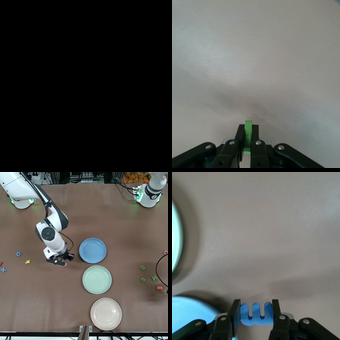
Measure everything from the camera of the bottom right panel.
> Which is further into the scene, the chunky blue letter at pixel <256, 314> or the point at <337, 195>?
point at <337, 195>
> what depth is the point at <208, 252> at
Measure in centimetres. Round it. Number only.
23
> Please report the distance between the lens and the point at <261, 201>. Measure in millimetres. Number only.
202
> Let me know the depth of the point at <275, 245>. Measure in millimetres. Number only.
205
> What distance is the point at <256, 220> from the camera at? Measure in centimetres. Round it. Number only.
21
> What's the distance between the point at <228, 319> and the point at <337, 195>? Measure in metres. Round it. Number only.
0.20
